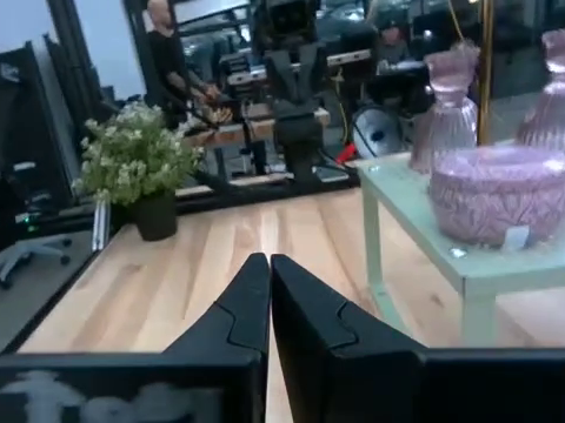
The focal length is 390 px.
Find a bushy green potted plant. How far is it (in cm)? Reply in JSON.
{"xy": [140, 160], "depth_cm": 56.2}
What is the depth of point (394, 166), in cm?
34.8
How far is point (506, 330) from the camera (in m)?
0.32
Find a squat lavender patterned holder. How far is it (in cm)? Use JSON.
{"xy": [502, 187], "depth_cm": 17.6}
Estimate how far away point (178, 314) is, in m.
0.43
